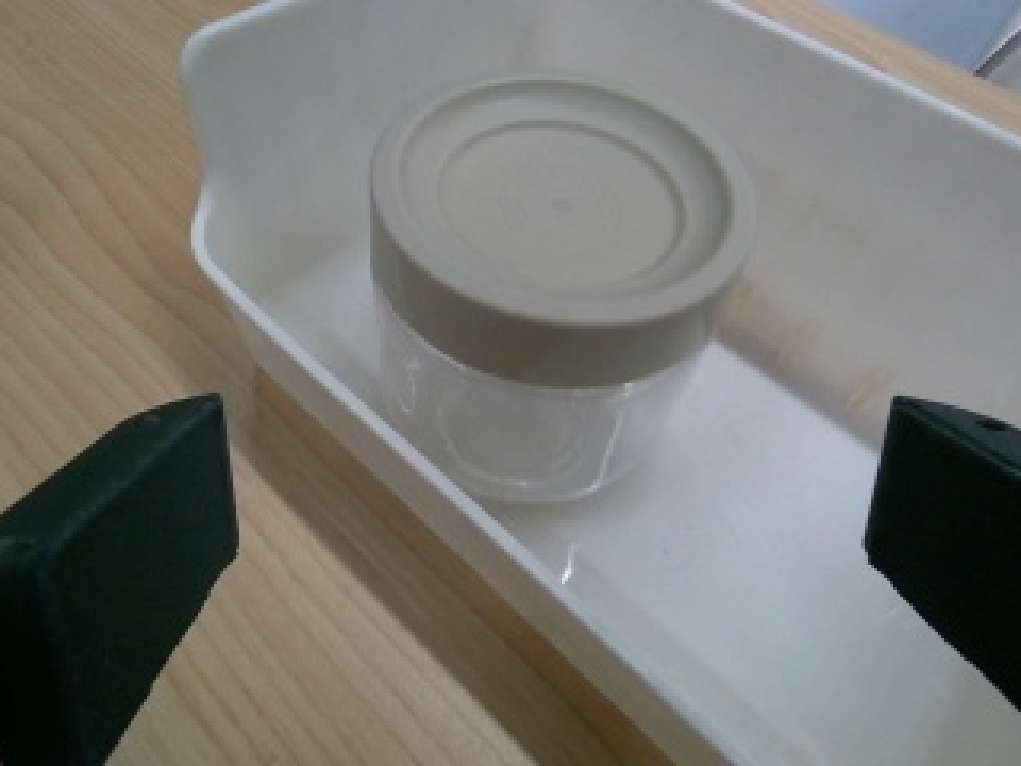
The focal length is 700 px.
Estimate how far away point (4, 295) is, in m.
0.229
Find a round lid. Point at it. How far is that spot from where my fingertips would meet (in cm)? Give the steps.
Where the fingertips would meet: at (541, 423), depth: about 11.2 cm
Round lid: at (566, 215), depth: about 14.4 cm
Forward = object depth - fingertip depth = 14.4 - 11.2 = 3.2 cm
Right of the fingertips: about 0.8 cm
Down from the fingertips: about -4.1 cm
Distance = sqrt(forward^2 + right^2 + down^2) = sqrt(3.2^2 + 0.8^2 + (-4.1)^2) = 5.3 cm
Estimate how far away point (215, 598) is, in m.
0.176
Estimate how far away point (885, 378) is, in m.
0.209
